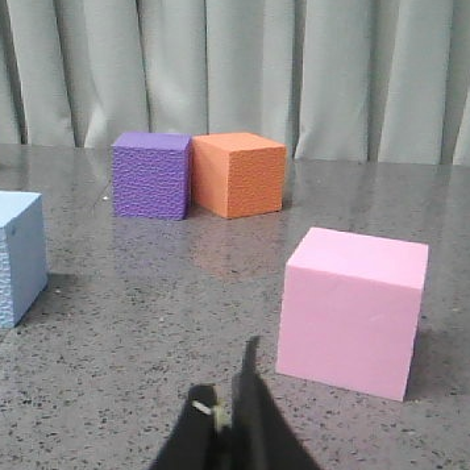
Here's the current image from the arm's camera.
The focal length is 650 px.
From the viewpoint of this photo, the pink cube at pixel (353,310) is 29.8 cm away.
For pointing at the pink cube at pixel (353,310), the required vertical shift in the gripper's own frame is down.
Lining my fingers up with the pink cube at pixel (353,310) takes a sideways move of 5.8 cm to the right.
